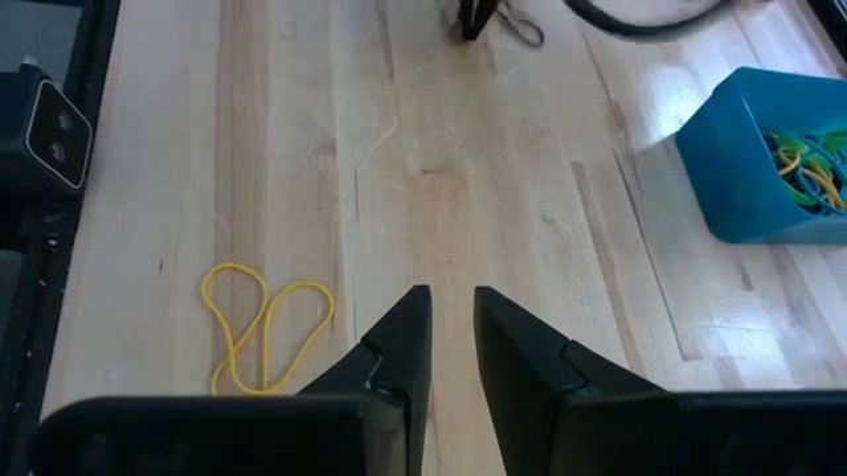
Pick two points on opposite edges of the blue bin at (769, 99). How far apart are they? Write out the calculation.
Physical size ≈ 13.3 cm
Opposite edges: (760, 70), (760, 242)
Apparent size = 242 − 70 = 172 px
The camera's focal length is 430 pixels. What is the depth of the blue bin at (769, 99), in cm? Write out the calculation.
Distance = focal length × physical size / apparent size = 430 × 13.3 / 172 = 33.2 cm
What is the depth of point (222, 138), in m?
0.271
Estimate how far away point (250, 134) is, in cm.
27.6
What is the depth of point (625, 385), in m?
0.062
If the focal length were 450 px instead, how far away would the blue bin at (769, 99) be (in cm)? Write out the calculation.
Distance = focal length × physical size / apparent size = 450 × 13.3 / 172 = 34.8 cm
